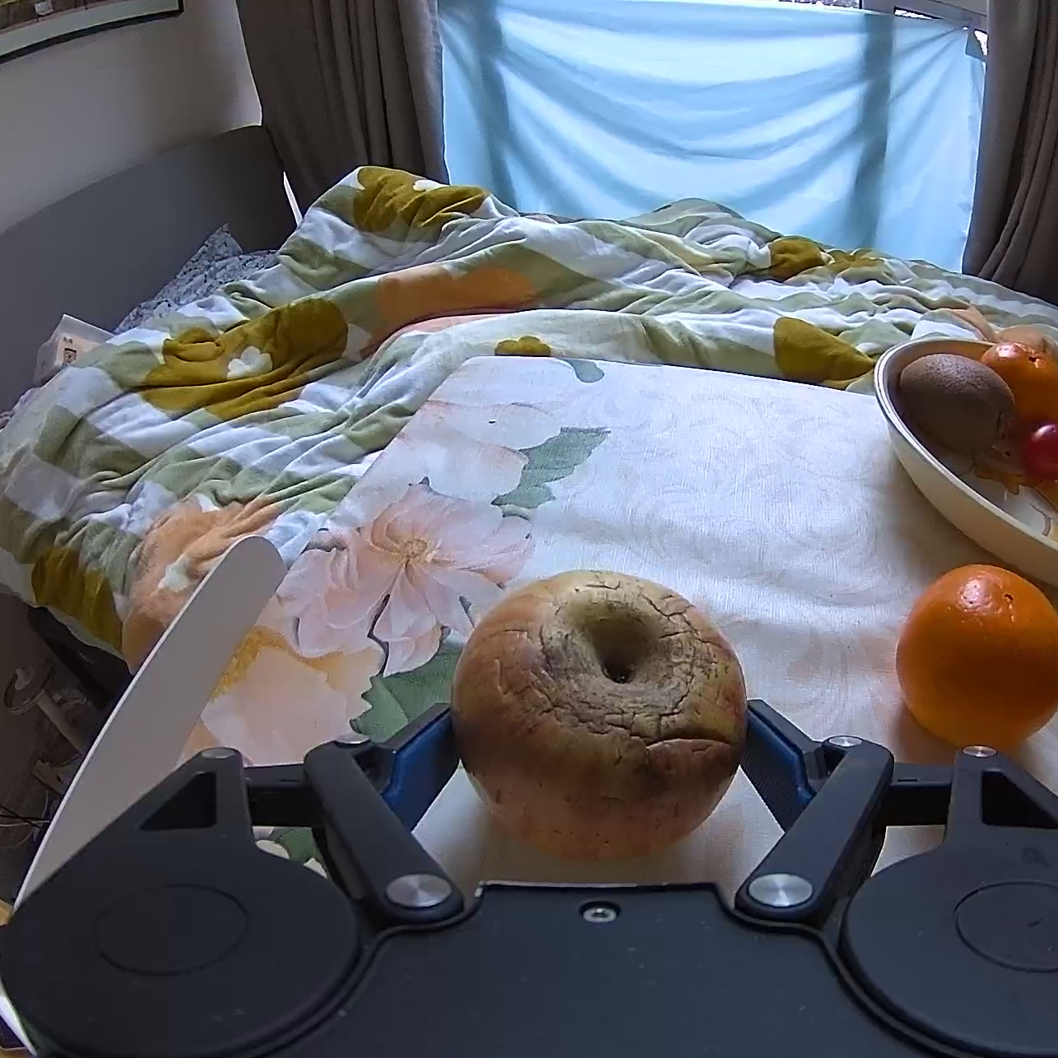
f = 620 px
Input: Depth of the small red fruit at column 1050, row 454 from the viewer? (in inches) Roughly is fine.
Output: 9 in.
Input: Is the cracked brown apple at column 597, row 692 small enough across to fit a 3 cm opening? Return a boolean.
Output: False
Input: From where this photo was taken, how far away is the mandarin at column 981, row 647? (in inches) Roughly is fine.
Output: 6 in.
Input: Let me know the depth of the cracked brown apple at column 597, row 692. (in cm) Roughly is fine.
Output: 11 cm.
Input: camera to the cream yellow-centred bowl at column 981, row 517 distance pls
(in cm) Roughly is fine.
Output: 20 cm.
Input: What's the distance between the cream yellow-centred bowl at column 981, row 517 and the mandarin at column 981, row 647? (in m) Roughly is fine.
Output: 0.08 m.
